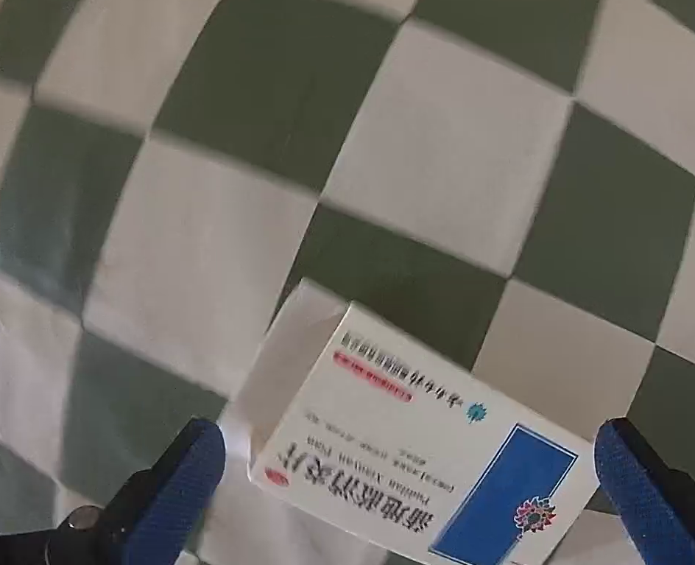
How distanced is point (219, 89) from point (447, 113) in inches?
5.24

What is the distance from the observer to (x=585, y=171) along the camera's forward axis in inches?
9.57

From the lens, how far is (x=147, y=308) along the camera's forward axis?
0.244 meters

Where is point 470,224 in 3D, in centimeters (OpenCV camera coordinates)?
(6.8, -3.3, 24.4)

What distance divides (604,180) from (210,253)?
23.8 cm

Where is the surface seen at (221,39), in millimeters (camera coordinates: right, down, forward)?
(-81, -146, 240)

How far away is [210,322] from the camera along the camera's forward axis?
246 millimetres

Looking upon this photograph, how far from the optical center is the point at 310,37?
0.789 ft

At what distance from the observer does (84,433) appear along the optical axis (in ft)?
0.808

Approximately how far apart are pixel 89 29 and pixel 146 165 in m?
0.121

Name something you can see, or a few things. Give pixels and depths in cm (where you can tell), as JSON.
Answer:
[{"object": "white box", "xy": [427, 446]}, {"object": "green-and-cream checked table", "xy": [420, 136], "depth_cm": 24.2}]

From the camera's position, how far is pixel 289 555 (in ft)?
0.811

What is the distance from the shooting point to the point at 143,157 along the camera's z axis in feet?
0.793

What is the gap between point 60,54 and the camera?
238 mm

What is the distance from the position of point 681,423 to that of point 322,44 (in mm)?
352
